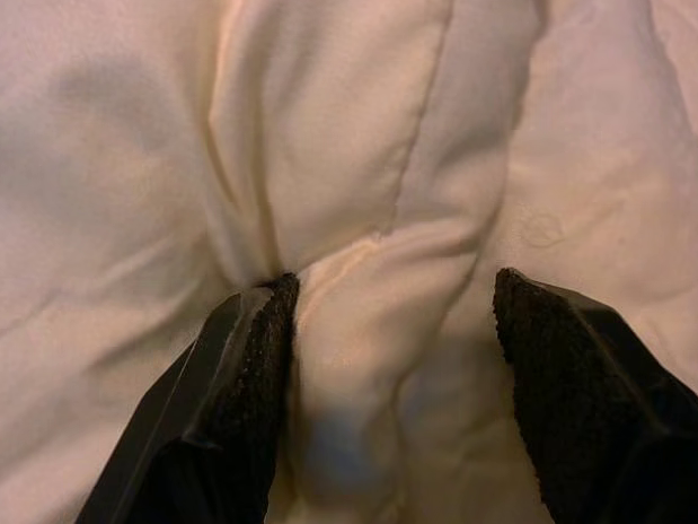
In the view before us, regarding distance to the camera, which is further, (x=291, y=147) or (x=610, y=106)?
(x=610, y=106)

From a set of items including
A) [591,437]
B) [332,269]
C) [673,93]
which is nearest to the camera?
[591,437]

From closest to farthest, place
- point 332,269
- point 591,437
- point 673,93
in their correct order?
point 591,437
point 332,269
point 673,93

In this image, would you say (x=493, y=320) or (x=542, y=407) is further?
(x=493, y=320)

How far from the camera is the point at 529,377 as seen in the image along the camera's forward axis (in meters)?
0.090

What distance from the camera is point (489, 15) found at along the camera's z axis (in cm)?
8.9

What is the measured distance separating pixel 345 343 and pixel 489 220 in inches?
1.71

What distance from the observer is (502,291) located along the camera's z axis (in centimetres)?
10.2

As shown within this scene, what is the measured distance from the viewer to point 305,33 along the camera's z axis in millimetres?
80

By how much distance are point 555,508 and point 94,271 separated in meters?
0.089

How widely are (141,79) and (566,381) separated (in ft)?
0.282

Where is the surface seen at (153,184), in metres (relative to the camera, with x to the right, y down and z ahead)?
(-0.034, -0.014, 0.081)

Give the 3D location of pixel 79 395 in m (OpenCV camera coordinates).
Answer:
(-0.047, 0.023, 0.080)

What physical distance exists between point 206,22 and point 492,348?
87 millimetres

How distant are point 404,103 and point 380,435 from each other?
2.48 inches

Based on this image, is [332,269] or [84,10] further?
[332,269]

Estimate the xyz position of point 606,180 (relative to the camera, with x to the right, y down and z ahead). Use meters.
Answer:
(0.062, -0.020, 0.109)

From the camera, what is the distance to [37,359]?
79mm

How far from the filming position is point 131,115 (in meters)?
0.076

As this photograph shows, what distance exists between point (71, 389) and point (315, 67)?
0.070 m

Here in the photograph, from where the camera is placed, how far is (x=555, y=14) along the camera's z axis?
110 mm

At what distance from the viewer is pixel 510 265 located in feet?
0.348

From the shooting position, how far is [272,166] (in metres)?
0.088
